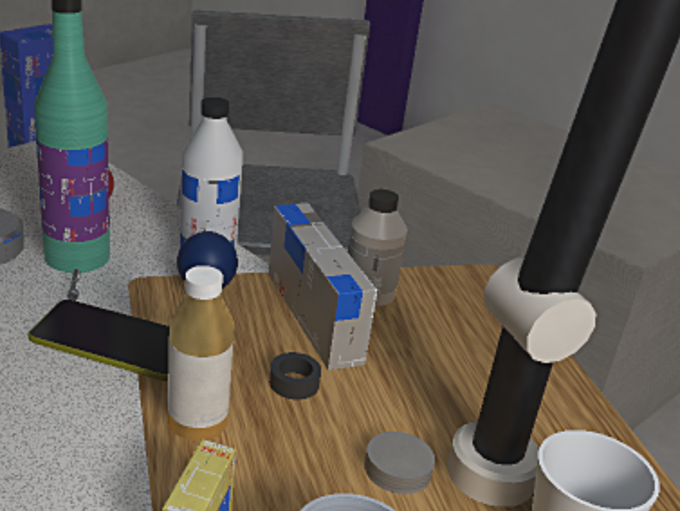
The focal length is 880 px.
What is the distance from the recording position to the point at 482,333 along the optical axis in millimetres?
954

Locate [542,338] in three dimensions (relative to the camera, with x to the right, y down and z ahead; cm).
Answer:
(14.2, 5.9, 65.3)

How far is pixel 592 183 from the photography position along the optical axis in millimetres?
610

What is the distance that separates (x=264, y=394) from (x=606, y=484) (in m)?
0.299

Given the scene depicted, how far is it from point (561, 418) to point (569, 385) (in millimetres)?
54

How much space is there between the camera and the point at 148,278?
965 millimetres

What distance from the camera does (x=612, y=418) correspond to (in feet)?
2.817

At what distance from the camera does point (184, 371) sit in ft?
2.353

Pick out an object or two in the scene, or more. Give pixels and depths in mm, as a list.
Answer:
- ball (208, 253): 916 mm
- bottle (379, 242): 933 mm

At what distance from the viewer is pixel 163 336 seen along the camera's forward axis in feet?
2.831

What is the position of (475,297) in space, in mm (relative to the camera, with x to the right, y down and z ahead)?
(149, 47, 1015)

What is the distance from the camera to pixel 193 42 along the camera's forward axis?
209.3 cm

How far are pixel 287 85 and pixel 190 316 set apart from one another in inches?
60.64

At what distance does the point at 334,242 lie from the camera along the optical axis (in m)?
0.902
